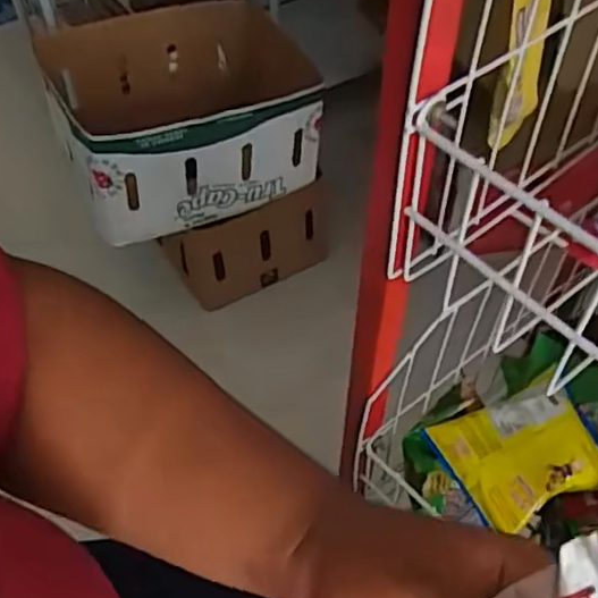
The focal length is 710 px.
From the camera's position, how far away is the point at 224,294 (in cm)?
142.3

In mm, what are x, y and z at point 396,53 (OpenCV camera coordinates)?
(49, -118, 368)

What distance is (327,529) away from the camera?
26.5 cm

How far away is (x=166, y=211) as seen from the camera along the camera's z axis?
119.3 cm

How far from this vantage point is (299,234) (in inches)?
54.25

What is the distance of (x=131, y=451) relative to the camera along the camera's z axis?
0.298m

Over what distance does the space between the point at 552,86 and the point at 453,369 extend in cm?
29.2

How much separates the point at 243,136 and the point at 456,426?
0.669m

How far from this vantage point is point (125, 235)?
1.204 meters

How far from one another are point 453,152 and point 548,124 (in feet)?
0.502

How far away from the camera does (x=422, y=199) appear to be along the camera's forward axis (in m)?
0.421

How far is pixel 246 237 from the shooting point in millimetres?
1333

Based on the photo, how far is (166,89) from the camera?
1.475 metres

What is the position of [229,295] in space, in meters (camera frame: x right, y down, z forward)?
(-0.137, 0.004, 1.428)

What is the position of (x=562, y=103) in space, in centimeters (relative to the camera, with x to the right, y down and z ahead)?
(17.9, -12.8, 49.8)
